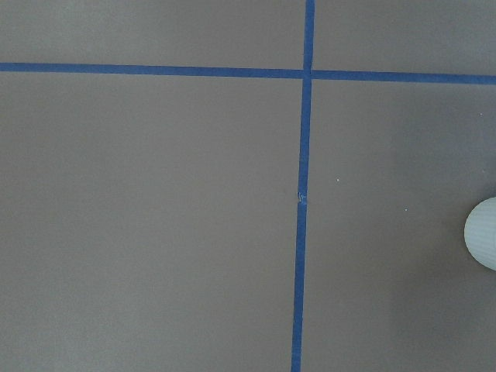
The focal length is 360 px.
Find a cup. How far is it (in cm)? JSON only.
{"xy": [483, 242], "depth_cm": 34.7}
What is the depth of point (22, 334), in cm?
39.9
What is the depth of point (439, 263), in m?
0.381
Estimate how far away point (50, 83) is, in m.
0.401
